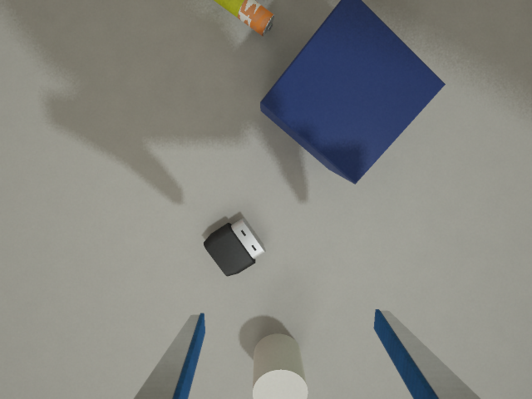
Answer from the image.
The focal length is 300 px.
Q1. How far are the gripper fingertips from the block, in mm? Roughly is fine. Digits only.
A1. 87

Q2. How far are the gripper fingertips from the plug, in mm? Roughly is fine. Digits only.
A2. 63

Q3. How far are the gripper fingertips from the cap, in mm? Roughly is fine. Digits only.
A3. 67

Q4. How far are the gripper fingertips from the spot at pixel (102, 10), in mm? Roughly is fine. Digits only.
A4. 166

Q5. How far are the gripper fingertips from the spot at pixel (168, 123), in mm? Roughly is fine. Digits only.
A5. 114

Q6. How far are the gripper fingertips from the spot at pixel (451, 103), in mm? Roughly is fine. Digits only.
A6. 139

